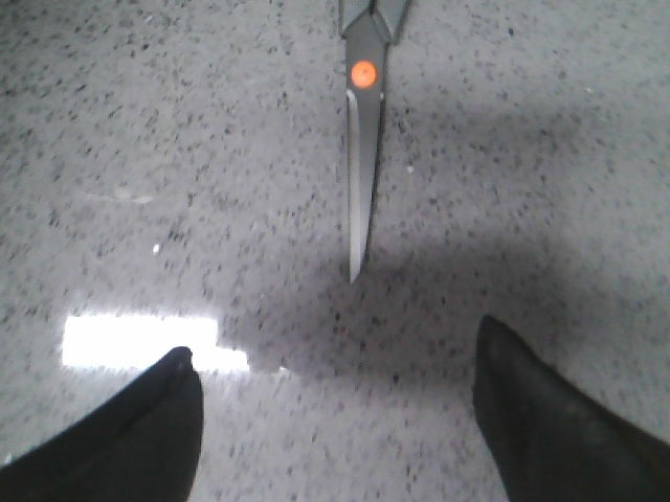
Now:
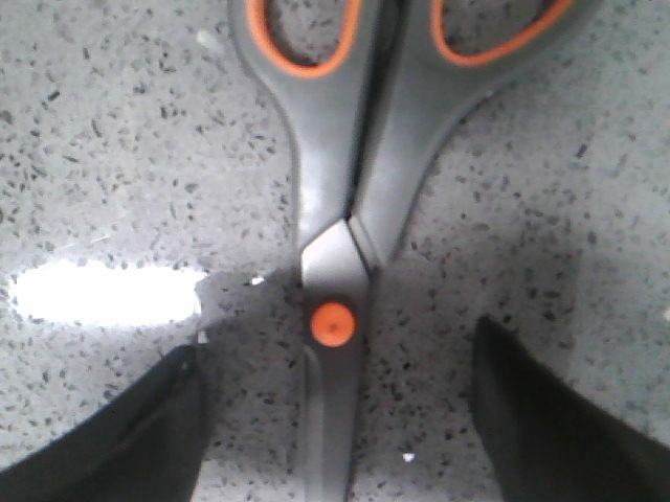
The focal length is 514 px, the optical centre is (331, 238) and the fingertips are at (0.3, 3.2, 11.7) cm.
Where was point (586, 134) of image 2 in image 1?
out of view
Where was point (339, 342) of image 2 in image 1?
[367, 84]
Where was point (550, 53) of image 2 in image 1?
out of view
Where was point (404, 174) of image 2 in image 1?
out of view
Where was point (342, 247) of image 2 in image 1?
[368, 29]
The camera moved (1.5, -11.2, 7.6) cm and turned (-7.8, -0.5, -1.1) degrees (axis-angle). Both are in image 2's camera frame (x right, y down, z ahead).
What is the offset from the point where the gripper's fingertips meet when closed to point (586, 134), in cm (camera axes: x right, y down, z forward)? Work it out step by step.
In image 1: out of view, so can't triangulate
Depth ≈ 11.9 cm
Right of the camera = (x - centre x) × depth / focal length = (586 - 331) × 11.9 / 514 = 5.9 cm
Down from the camera = (y - centre y) × depth / focal length = (134 - 238) × 11.9 / 514 = -2.4 cm
Offset = (right, down, depth) - fingertips = (5.9, -2.4, 11.9) - (0.3, 3.2, 11.7) = (5.6, -5.6, 0.2) cm
Would closing now pinch that exact spot? no
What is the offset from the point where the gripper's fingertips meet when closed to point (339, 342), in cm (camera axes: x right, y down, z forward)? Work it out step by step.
In image 1: (367, 84)
Lens distortion: small
Without the rotation = (367, 84) rotated by (7.8, 0.5, 1.1) degrees = (377, 5)
Disparity in y = 5 - 342 = -337 px
Pixels from centre = 5 - 238 = -233 px
Depth = (focal length × move down - pixels from centre × move ahead) / disparity = (514 × (-11.2) - (-233) × 7.6) / (-337) = (-5756.8 - (-1770.8)) / (-337) = -3986 / (-337) = 11.8 cm
Right of the camera = (x - centre x) × depth / focal length = (339 - 331) × 11.8 / 514 = 0.2 cm
Down from the camera = (y - centre y) × depth / focal length = (342 - 238) × 11.8 / 514 = 2.4 cm
Offset = (right, down, depth) - fingertips = (0.2, 2.4, 11.8) - (0.3, 3.2, 11.7) = (-0.1, -0.8, 0.1) cm
Would closing now pinch that exact spot? yes
